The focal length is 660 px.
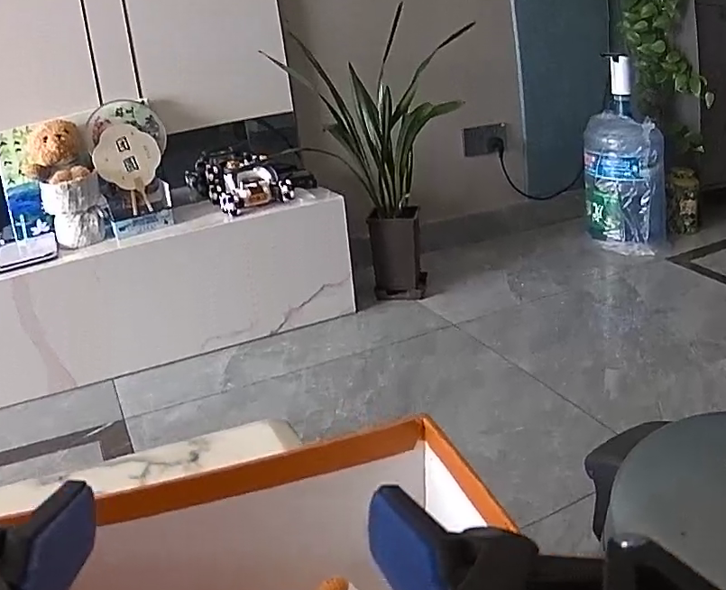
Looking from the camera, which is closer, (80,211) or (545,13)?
(80,211)

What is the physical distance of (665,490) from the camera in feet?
1.393

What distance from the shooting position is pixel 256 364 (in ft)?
5.008

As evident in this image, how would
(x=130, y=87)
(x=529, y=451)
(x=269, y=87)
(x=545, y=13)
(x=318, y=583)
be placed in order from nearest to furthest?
(x=318, y=583) → (x=529, y=451) → (x=130, y=87) → (x=269, y=87) → (x=545, y=13)

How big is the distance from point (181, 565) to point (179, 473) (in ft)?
0.646

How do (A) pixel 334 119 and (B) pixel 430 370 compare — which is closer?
(B) pixel 430 370

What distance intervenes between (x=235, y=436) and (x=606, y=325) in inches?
49.26

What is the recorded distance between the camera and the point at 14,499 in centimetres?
45.3

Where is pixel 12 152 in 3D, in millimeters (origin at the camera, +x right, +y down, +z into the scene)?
(-832, -359, 1456)

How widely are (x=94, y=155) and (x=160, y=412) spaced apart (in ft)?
2.071

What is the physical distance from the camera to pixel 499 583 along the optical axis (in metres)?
0.081

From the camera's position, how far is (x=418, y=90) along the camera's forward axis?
195.4 cm

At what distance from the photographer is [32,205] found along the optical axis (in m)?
1.509

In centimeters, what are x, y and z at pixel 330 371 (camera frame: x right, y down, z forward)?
(-7.0, 16.5, 146.7)

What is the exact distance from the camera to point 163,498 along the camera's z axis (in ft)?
0.926

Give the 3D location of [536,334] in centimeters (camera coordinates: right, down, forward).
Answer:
(40.7, 8.6, 154.9)

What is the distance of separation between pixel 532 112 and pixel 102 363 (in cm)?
154.2

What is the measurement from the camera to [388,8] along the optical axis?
182.9cm

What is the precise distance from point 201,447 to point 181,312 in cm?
105.7

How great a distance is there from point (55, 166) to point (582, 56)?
1718 mm

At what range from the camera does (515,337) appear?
5.071 feet

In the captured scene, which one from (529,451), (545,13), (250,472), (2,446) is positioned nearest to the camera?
(250,472)

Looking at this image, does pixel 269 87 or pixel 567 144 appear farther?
pixel 567 144
